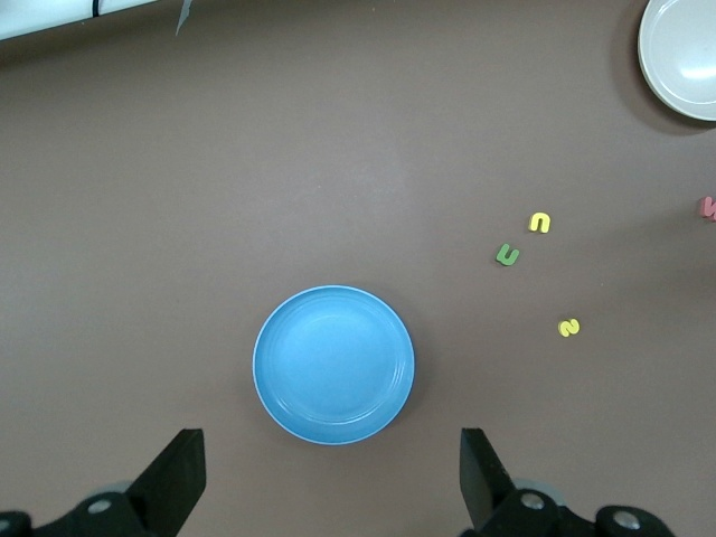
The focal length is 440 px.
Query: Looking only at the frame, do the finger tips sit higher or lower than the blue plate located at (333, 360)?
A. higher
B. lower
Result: B. lower
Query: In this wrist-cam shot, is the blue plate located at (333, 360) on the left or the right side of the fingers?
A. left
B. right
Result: A. left
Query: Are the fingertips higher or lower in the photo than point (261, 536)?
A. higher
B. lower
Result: A. higher
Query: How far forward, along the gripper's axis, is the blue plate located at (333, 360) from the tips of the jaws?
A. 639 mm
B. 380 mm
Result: B. 380 mm
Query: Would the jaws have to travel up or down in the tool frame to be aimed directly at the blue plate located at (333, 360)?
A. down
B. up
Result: A. down
